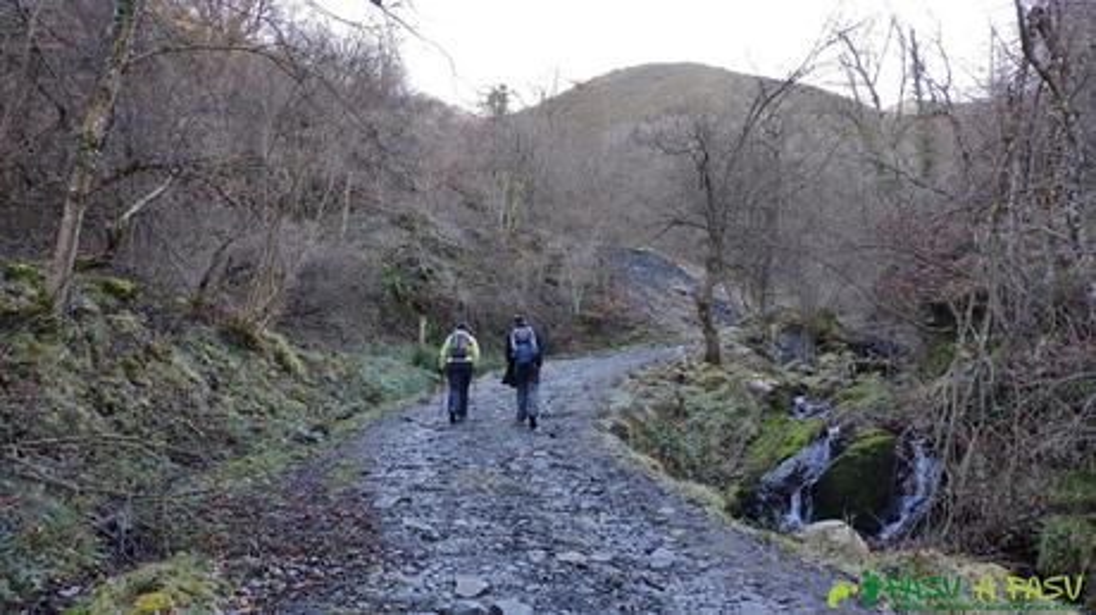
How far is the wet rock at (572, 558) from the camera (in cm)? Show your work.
Endpoints: (555, 554), (588, 563)
Real size ≈ 27.9 cm
Size in pixels = √((588 − 555)² + (563 − 554)²) = 34 px
Focal length ≈ 860 px
Distance = focal length × real size / size in pixels = 860 × 27.9 / 34 = 705.7 cm
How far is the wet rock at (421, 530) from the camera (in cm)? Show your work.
Endpoints: (403, 519), (440, 539)
Real size ≈ 36.4 cm
Size in pixels = √((440 − 403)² + (539 − 519)²) = 42 px
Distance = focal length × real size / size in pixels = 860 × 36.4 / 42 = 745.3 cm
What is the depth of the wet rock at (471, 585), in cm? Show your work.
Endpoints: (453, 587), (490, 587)
Real size ≈ 25.8 cm
Size in pixels = 490 − 453 = 37 px
Distance = focal length × real size / size in pixels = 860 × 25.8 / 37 = 599.7 cm
